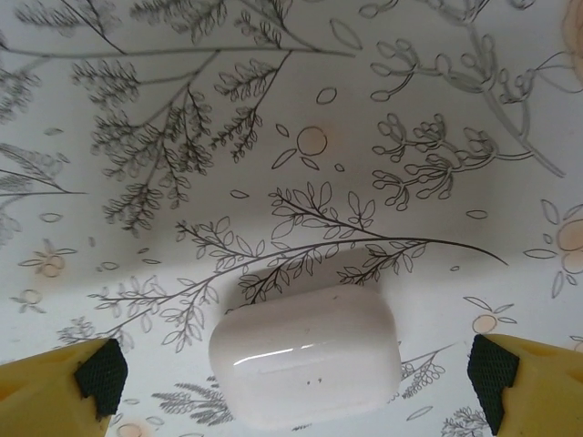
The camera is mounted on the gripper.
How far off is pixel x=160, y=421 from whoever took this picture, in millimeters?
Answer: Roughly 136 mm.
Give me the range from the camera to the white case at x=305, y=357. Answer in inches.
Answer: Roughly 4.2 in.
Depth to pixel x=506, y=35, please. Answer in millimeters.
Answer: Roughly 101 mm.
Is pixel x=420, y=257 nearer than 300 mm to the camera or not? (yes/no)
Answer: Yes.
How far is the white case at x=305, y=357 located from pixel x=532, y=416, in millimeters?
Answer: Roughly 58 mm.
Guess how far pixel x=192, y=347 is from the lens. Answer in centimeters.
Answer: Roughly 12.7 cm.
